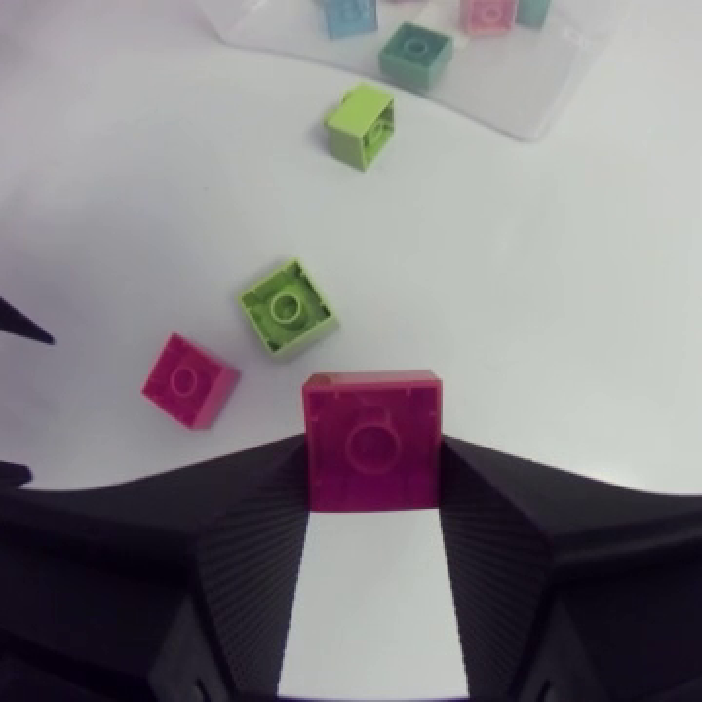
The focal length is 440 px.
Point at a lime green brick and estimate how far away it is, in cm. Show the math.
Location: (291, 318)
Opposite edges: (256, 333), (317, 291)
Apparent size = √((317 − 256)² + (333 − 291)²) = 74 px
Physical size ≈ 3.2 cm
Distance from the camera = focal length × physical size ÷ apparent size = 440 × 3.2 ÷ 74 = 19.0 cm
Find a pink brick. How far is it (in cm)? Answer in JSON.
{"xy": [369, 410], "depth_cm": 9.8}
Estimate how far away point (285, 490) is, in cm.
7.7
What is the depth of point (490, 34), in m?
0.240
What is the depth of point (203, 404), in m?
0.177
